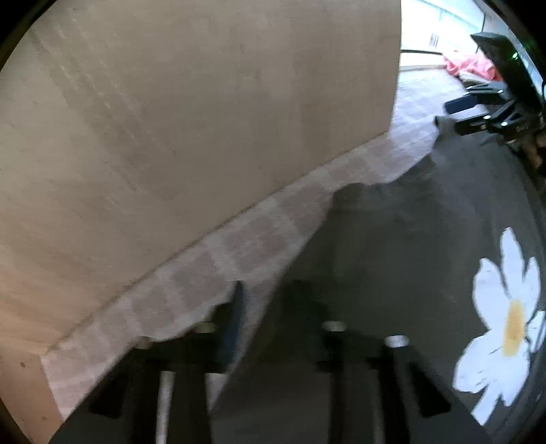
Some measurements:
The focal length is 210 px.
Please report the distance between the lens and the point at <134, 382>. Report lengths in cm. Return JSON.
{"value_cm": 4.5}
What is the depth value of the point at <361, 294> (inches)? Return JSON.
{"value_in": 5.4}
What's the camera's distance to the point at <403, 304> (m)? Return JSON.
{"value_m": 0.127}
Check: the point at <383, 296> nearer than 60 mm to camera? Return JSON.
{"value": false}
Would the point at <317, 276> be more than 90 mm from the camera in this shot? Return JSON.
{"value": true}
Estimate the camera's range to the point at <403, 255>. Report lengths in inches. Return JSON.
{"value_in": 5.9}
